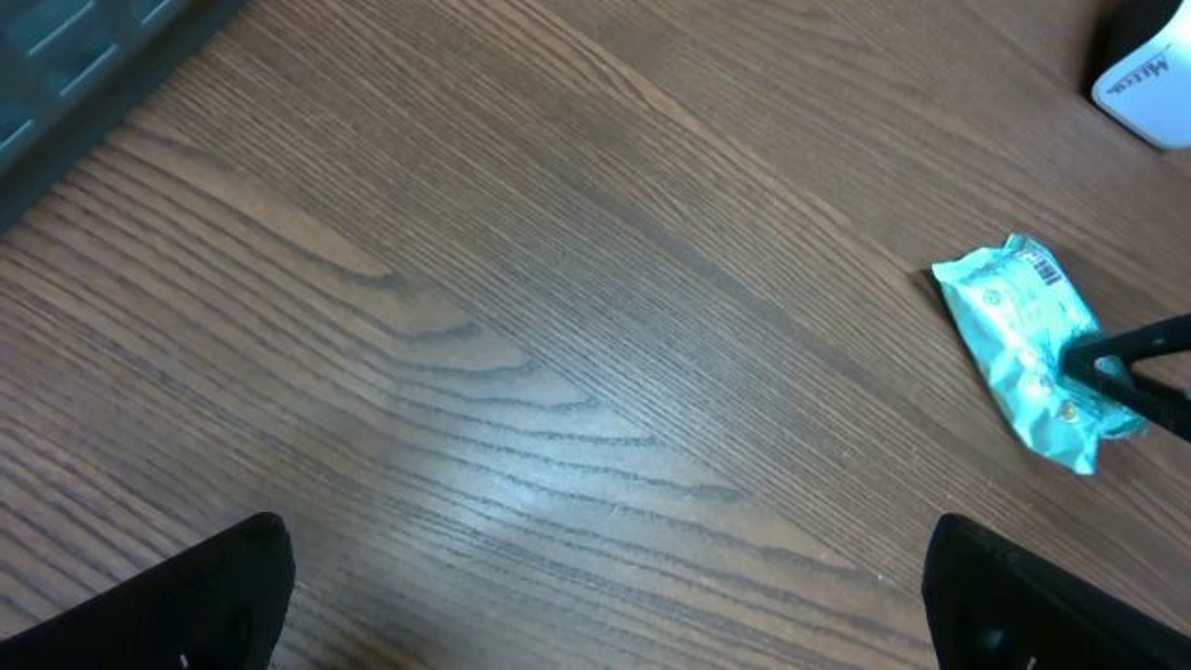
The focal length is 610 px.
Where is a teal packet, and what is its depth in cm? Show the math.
Pixel: (1024, 315)
Edges: (989, 248), (1096, 461)
Size in pixels = √((1096 - 989)² + (461 - 248)²) = 238 px
True size ≈ 12.5 cm
Distance = focal length · true size / size in pixels = 610 · 12.5 / 238 = 32.0 cm
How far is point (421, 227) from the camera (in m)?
0.26
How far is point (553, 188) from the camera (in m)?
0.28
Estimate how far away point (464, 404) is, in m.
0.25
